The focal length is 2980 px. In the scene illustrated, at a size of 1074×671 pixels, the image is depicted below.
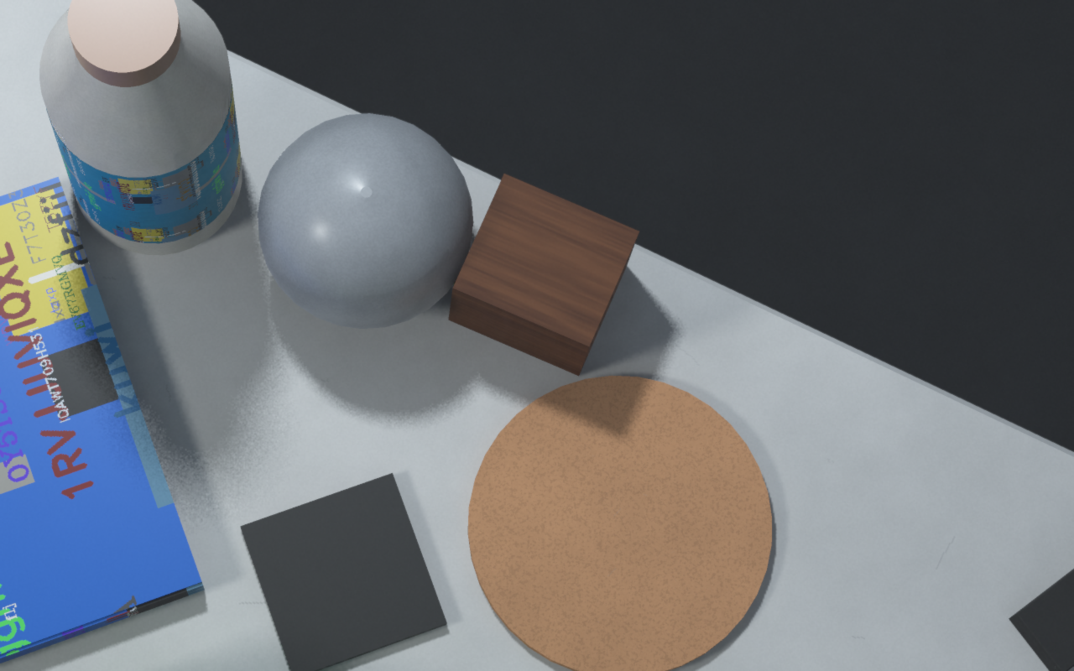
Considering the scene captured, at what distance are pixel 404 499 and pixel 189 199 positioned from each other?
119 millimetres

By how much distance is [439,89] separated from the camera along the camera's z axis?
1.71 m

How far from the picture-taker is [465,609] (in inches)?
36.70

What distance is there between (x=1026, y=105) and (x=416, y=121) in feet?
1.16

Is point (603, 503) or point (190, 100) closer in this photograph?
point (190, 100)

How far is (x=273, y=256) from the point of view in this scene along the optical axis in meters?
0.91

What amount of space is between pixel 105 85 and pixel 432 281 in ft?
0.43

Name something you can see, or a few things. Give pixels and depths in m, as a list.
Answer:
- bottle [144,120]: 0.837 m
- block [541,274]: 0.914 m

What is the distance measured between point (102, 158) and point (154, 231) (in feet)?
0.24

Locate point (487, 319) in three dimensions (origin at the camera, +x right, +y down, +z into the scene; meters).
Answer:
(-0.016, -0.005, 0.930)

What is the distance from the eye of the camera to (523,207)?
36.17 inches

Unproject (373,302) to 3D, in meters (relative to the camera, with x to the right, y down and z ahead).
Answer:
(-0.049, -0.010, 0.903)

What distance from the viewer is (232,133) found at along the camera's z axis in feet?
2.94

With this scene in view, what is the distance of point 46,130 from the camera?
959 millimetres

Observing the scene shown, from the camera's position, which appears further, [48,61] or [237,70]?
[237,70]

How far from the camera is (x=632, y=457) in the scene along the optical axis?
942mm

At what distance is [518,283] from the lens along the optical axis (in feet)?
3.00

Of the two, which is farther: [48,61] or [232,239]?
[232,239]
